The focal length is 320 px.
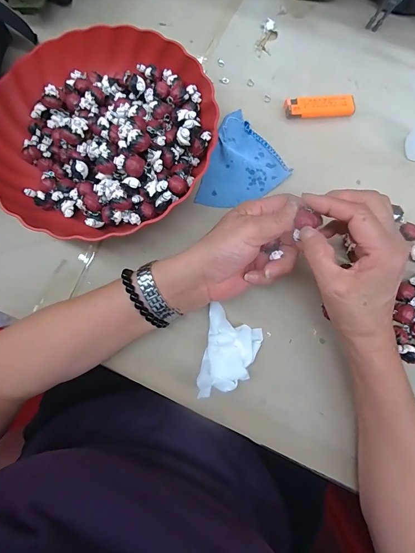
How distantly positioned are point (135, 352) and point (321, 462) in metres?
0.211

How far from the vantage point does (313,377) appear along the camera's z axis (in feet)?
1.040

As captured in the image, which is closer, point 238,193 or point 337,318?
point 337,318

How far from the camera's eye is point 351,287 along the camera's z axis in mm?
239

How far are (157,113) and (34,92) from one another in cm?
15.9

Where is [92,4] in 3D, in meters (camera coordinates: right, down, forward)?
(-0.155, -0.370, 0.407)

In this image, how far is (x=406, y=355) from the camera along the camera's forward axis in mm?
302

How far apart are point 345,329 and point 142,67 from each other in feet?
1.149

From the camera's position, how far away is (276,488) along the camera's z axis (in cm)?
37.0

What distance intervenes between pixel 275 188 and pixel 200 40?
222mm

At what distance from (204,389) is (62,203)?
0.242m

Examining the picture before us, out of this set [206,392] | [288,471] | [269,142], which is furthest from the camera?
[288,471]

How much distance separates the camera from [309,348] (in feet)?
1.059

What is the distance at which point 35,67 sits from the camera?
0.348 meters

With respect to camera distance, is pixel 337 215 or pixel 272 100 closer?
pixel 337 215

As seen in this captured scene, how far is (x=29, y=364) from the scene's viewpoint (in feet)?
0.955

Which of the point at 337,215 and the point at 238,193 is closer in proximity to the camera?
the point at 337,215

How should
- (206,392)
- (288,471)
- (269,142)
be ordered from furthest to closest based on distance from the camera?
1. (288,471)
2. (269,142)
3. (206,392)

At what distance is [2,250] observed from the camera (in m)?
0.357

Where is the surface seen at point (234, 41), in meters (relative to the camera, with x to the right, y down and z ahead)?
(0.035, -0.301, 0.379)

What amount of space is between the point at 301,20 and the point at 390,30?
0.116m

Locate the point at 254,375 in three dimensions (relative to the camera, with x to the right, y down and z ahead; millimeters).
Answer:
(48, 99, 324)

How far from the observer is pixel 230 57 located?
37.5 centimetres
